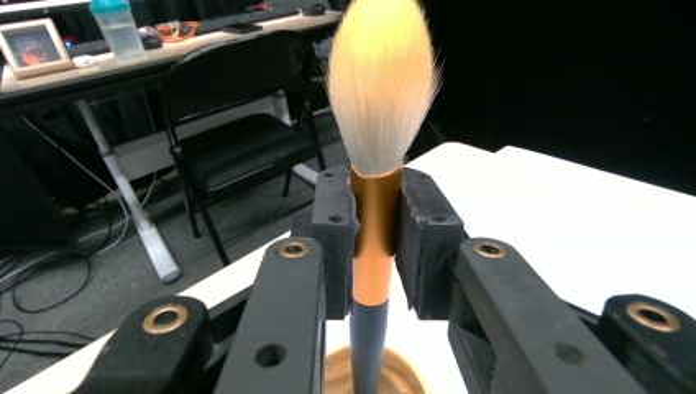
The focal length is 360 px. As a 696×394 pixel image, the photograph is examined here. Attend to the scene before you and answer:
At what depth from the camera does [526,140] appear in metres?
1.038

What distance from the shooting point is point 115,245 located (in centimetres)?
148.4

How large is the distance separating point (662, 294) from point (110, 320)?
139.1cm

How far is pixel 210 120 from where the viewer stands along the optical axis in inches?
59.33

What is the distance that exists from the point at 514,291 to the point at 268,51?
975 mm

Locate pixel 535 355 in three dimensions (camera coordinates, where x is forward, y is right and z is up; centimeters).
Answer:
(4.9, 2.7, -2.2)

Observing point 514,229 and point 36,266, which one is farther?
point 36,266

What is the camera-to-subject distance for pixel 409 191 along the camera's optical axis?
0.095 metres

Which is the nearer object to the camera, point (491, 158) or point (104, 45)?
point (491, 158)

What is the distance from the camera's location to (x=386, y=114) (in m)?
0.081

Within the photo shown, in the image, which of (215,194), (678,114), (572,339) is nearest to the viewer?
(572,339)

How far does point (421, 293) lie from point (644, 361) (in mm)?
42

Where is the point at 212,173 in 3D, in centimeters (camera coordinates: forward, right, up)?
(102.2, -38.5, 6.7)

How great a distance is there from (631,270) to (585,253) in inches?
1.45

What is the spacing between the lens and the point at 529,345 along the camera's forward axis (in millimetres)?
51

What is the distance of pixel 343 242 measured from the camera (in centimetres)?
8.2

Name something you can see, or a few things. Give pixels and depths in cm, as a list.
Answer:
- makeup brush [380, 123]: 8.2 cm

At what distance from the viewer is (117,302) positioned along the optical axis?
1.223 m
